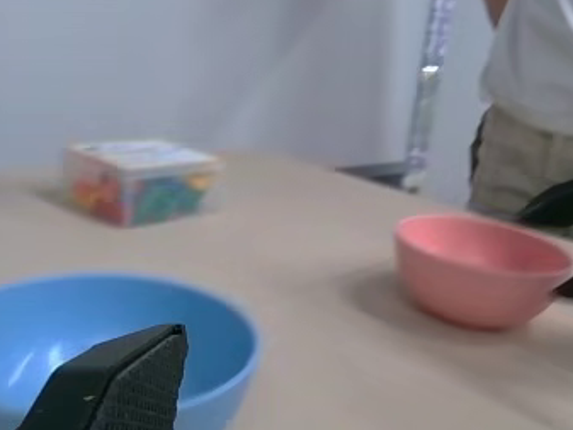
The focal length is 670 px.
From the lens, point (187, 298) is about 0.35 m away.
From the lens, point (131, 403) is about 0.08 m away.
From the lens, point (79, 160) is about 0.66 m away.
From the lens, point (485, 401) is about 0.37 m away.
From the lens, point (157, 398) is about 0.09 m away.
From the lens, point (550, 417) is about 0.36 m away.
